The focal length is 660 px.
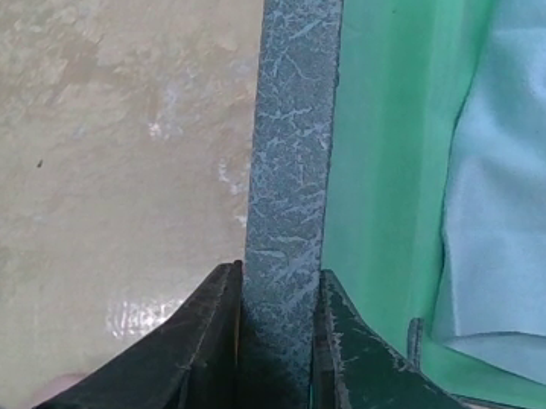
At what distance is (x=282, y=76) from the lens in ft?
0.379

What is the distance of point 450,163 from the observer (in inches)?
6.29

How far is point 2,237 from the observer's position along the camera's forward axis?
36.4cm

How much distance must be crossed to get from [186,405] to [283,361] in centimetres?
4.0

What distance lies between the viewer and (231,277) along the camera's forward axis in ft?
0.438

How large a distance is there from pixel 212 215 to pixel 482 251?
0.682ft

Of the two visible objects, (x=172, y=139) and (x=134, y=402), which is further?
(x=172, y=139)

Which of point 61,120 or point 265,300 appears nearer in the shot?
point 265,300

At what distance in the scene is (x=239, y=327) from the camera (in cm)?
12.0

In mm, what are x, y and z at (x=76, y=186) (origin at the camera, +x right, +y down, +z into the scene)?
(-107, -10, 364)

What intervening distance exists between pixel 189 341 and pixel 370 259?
0.220 ft

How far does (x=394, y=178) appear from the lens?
15.6 centimetres

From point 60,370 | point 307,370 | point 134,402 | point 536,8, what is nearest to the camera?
point 134,402

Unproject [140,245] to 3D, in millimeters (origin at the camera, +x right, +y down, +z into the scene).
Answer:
(-69, 21, 350)

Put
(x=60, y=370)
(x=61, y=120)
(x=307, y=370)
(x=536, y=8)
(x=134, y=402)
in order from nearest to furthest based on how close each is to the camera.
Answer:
(x=134, y=402)
(x=307, y=370)
(x=536, y=8)
(x=60, y=370)
(x=61, y=120)

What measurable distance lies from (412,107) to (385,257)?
0.037m

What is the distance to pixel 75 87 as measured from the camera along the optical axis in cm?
37.9

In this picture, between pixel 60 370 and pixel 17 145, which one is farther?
pixel 17 145

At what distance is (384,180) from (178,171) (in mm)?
216

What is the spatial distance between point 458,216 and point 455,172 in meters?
0.011

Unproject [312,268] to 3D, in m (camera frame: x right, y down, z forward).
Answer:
(0.007, 0.011, 0.115)

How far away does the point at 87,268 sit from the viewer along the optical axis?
352mm

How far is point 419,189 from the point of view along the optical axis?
0.522 feet
